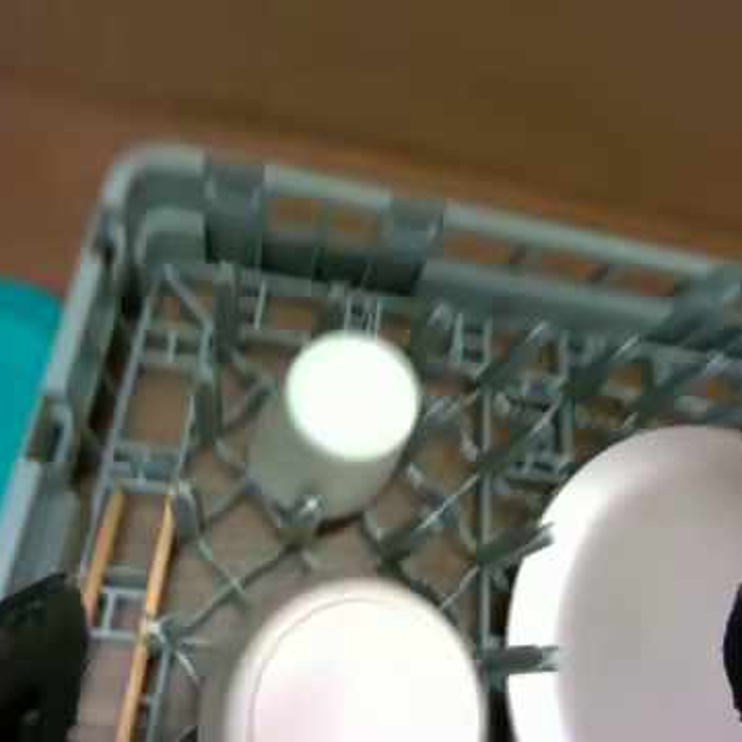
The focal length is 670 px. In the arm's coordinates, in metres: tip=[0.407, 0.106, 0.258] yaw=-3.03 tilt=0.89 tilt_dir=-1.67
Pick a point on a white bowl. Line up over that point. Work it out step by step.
White bowl: pixel (347, 670)
Spot straight below the gripper: (288, 653)
Gap right in the image ≈ 0.023 m
Gap up in the image ≈ -0.006 m
Image right, in the arm's axes = (cos(yaw), sin(yaw)) = (cos(-3.03), sin(-3.03)) = (-0.994, -0.111)
Image up, in the arm's axes = (-sin(yaw), cos(yaw)) = (0.111, -0.994)
Move = gap right · image right + gap up · image up = 0.023 · (-0.994, -0.111) + (-0.006) · (0.111, -0.994) = (-0.024, 0.003) m
Goal = tip + move = (0.407, 0.106) + (-0.024, 0.003) = (0.383, 0.109) m
Distance to move = √((-0.024)² + 0.003²) = 0.024 m
Already lined up (within 0.02 m)? 0.024 ≥ 0.02, so no
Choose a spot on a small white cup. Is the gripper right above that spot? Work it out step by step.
Small white cup: pixel (351, 402)
Spot straight below the gripper: (288, 653)
Gap right in the image ≈ 0.016 m
Gap up in the image ≈ 0.094 m
Image right, in the arm's axes = (cos(yaw), sin(yaw)) = (cos(-3.03), sin(-3.03)) = (-0.994, -0.111)
Image up, in the arm's axes = (-sin(yaw), cos(yaw)) = (0.111, -0.994)
Move = gap right · image right + gap up · image up = 0.016 · (-0.994, -0.111) + 0.094 · (0.111, -0.994) = (-0.005, -0.095) m
Goal = tip + move = (0.407, 0.106) + (-0.005, -0.095) = (0.402, 0.011) m
Distance to move = √((-0.005)² + (-0.095)²) = 0.095 m
Lined up (within 0.02 m)? 0.095 ≥ 0.02, so no
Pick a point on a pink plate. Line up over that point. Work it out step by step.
Pink plate: pixel (720, 578)
Spot straight below the gripper: (288, 653)
Gap right in the image ≈ 0.168 m
Gap up in the image ≈ 0.029 m
Image right, in the arm's axes = (cos(yaw), sin(yaw)) = (cos(-3.03), sin(-3.03)) = (-0.994, -0.111)
Image up, in the arm's axes = (-sin(yaw), cos(yaw)) = (0.111, -0.994)
Move = gap right · image right + gap up · image up = 0.168 · (-0.994, -0.111) + 0.029 · (0.111, -0.994) = (-0.164, -0.047) m
Goal = tip + move = (0.407, 0.106) + (-0.164, -0.047) = (0.243, 0.059) m
Distance to move = √((-0.164)² + (-0.047)²) = 0.171 m
Already lined up (within 0.02 m)? 0.171 ≥ 0.02, so no
